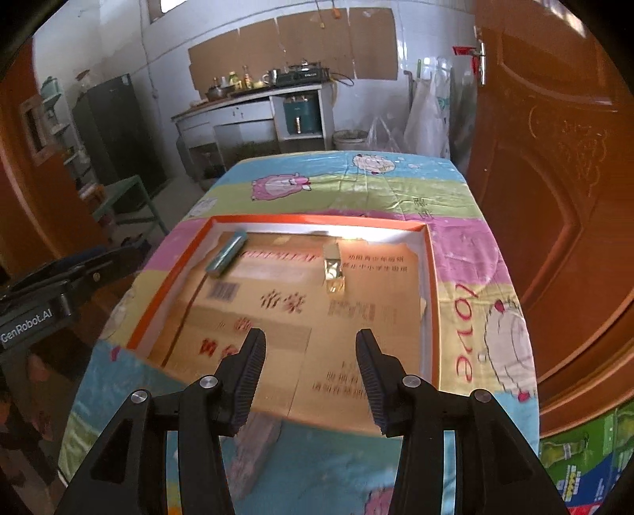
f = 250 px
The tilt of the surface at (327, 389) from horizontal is 0 deg.
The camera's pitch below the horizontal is 44 deg.
